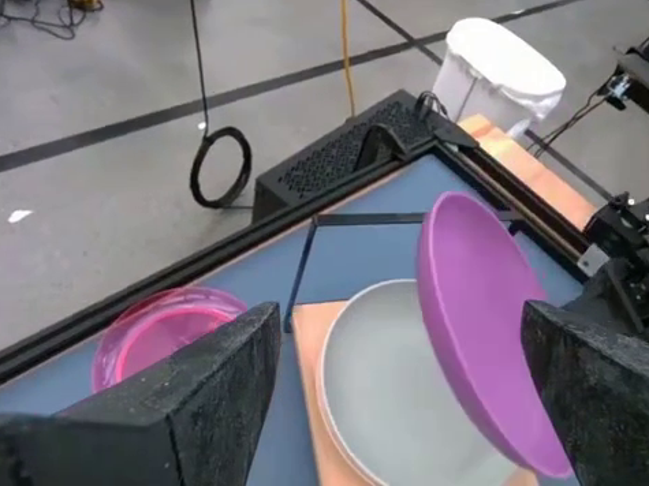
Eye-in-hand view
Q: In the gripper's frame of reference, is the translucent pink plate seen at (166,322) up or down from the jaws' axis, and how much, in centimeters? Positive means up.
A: -16.9
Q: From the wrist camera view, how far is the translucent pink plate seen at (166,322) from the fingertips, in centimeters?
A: 40.1
